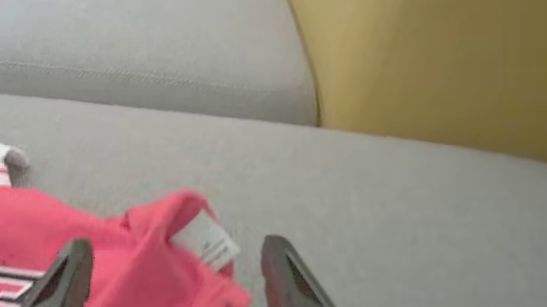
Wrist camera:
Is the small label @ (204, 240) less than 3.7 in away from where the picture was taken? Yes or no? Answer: No.
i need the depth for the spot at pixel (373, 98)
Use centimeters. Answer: 56.0 cm.
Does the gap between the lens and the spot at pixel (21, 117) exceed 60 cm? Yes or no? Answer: No.
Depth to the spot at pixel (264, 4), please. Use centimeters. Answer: 81.8 cm.
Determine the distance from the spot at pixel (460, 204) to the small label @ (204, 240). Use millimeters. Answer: 245 mm.
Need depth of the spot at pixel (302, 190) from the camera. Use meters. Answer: 0.340 m.
